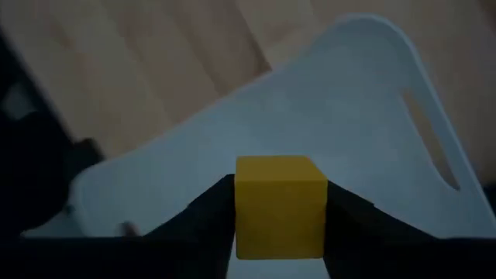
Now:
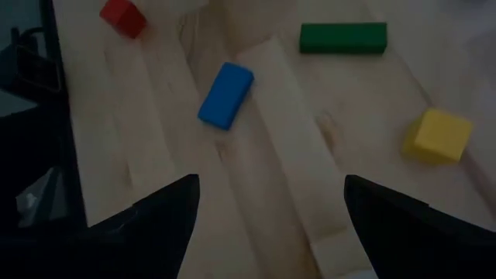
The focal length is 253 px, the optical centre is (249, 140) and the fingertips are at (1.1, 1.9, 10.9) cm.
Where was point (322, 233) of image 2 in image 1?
[274, 41]
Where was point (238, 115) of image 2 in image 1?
out of view
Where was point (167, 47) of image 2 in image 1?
out of view
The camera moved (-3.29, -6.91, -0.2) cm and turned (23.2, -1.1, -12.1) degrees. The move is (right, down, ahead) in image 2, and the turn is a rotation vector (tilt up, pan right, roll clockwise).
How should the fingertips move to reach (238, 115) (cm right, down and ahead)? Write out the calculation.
Same point in image 1: out of view, so can't triangulate
Depth by eye ~ 24.4 cm
Right of the camera = (x - centre x) * depth / focal length = (238 - 249) * 24.4 / 253 = -1.1 cm
Down from the camera = (y - centre y) * depth / focal length = (115 - 140) * 24.4 / 253 = -2.4 cm
From the fingertips = (right, down, depth) - fingertips = (-1.1, -2.4, 24.4) - (1.1, 1.9, 10.9) = (-2.2, -4.3, 13.5) cm
Would the fingertips close on that exact spot? no
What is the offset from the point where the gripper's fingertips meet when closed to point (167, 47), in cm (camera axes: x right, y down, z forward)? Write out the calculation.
Same point in image 1: out of view, so can't triangulate
Depth by eye ~ 28.1 cm
Right of the camera = (x - centre x) * depth / focal length = (167 - 249) * 28.1 / 253 = -9.1 cm
Down from the camera = (y - centre y) * depth / focal length = (47 - 140) * 28.1 / 253 = -10.3 cm
From the fingertips = (right, down, depth) - fingertips = (-9.1, -10.3, 28.1) - (1.1, 1.9, 10.9) = (-10.2, -12.2, 17.2) cm
Would the fingertips close on that exact spot? no
